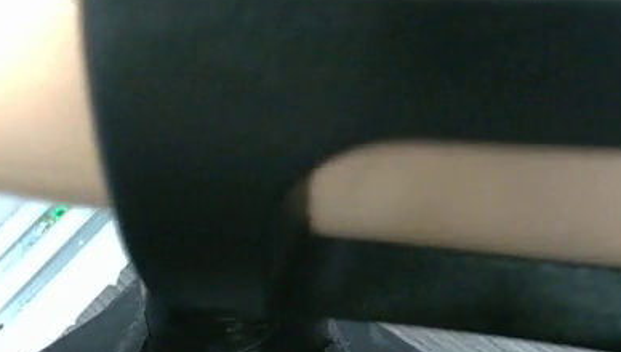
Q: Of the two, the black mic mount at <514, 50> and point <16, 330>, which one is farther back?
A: point <16, 330>
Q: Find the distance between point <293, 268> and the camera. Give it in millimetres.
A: 63 millimetres
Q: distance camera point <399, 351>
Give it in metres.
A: 0.094 metres
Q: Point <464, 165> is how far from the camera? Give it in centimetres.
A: 5.3 centimetres
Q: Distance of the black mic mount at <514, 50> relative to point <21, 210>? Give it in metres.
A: 0.268 metres
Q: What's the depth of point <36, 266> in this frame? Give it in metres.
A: 0.261 metres
